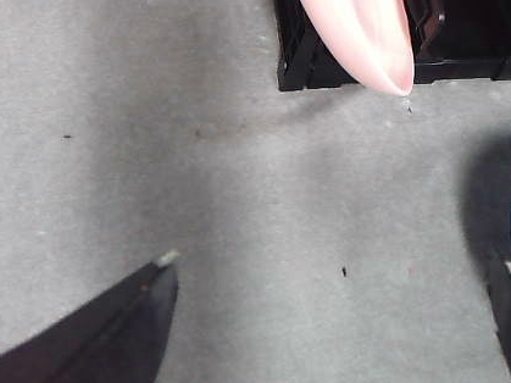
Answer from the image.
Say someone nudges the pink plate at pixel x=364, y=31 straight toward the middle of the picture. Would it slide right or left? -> left
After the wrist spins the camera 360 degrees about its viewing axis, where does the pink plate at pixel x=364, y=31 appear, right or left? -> right
